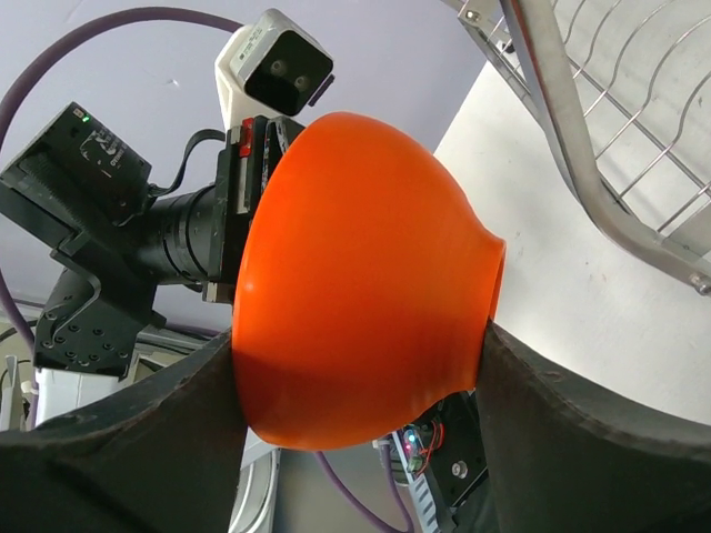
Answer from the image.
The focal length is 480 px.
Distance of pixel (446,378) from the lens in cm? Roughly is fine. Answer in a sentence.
In camera coordinates, pixel (446,378) has a depth of 13 centimetres.
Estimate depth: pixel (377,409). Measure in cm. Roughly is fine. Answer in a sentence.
Pixel (377,409) lies at roughly 12 centimetres from the camera.
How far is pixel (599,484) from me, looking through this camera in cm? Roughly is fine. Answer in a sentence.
Seen from the camera, pixel (599,484) lies at a depth of 6 centimetres.
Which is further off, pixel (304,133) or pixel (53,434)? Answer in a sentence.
Comparing pixel (53,434) and pixel (304,133), the more distant object is pixel (304,133).
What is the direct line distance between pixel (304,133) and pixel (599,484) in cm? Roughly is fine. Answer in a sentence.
Measured in 3D, the distance from pixel (304,133) to pixel (599,484) is 10 centimetres.
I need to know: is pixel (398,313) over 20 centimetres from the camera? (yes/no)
no
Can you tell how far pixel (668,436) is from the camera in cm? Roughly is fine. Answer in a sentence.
Looking through the camera, pixel (668,436) is about 6 centimetres away.
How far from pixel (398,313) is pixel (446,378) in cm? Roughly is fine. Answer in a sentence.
The vector from pixel (446,378) to pixel (398,313) has a length of 3 centimetres.
